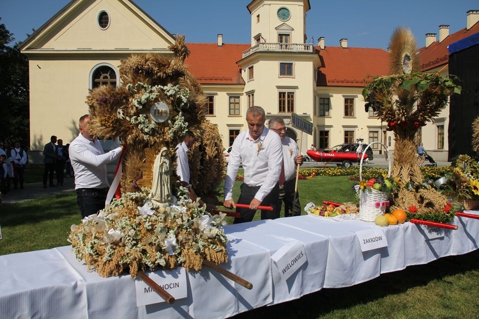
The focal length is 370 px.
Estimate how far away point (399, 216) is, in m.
3.645
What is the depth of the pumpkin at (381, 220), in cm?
354.1
